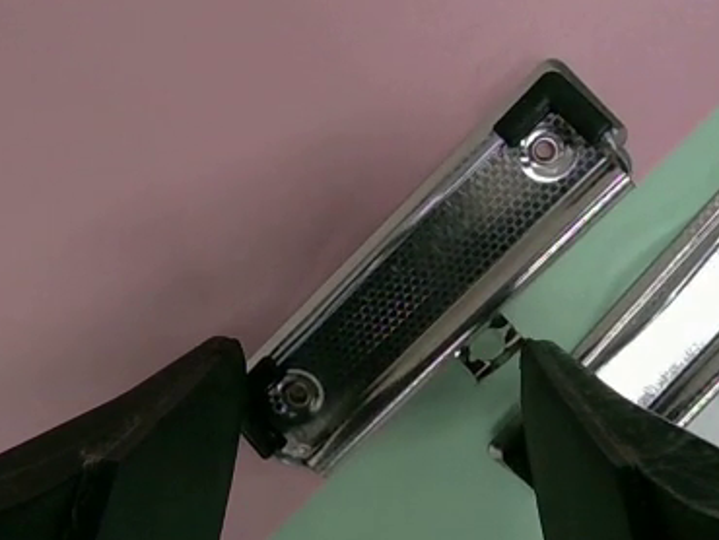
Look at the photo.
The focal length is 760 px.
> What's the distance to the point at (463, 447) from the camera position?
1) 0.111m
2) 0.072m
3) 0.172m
3) 0.172m
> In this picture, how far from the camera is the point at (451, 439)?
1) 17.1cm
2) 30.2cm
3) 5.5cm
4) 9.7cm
1) 17.1cm
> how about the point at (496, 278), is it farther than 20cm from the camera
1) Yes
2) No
2) No
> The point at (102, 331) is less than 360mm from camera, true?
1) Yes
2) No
1) Yes
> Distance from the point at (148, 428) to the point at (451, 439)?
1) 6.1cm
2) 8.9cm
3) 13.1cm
2) 8.9cm
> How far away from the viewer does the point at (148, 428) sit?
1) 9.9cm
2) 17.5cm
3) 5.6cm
1) 9.9cm
